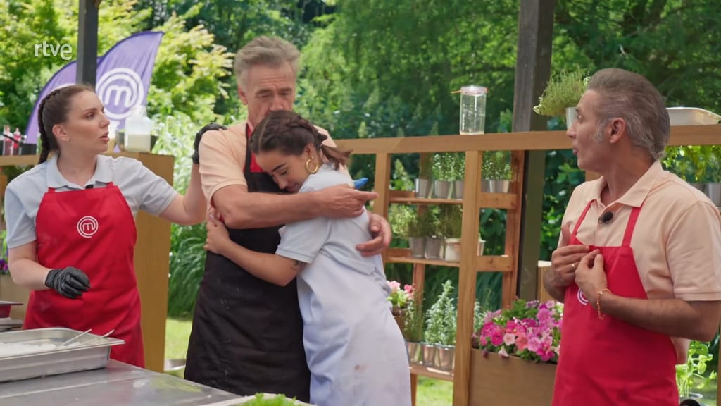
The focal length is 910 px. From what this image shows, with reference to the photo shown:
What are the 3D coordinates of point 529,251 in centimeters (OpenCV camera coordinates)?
(78, 22, 422)

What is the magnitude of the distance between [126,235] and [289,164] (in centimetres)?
90

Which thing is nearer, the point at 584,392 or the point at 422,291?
the point at 584,392

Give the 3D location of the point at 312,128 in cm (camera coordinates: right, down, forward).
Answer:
(-12, -19, 229)

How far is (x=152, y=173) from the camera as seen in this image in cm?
308

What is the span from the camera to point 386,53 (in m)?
11.1

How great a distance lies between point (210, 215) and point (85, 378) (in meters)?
0.57

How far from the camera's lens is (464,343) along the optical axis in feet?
13.1

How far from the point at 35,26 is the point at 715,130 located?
12.5m

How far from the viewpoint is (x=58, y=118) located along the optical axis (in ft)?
9.70

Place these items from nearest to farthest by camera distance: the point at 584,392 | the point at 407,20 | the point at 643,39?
the point at 584,392 → the point at 643,39 → the point at 407,20

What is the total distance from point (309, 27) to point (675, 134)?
43.8 ft

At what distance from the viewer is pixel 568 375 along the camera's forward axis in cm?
212

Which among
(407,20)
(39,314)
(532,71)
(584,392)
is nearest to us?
(584,392)

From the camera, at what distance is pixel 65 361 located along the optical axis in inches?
80.5

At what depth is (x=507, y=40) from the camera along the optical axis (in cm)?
1027

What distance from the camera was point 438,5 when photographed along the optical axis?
34.7ft

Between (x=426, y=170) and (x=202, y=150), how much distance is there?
7.29ft

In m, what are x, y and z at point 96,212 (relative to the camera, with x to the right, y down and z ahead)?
(-0.83, 0.03, 2.87)

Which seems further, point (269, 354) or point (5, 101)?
point (5, 101)

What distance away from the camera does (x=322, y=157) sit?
2332 mm

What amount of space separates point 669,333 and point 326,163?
92 centimetres
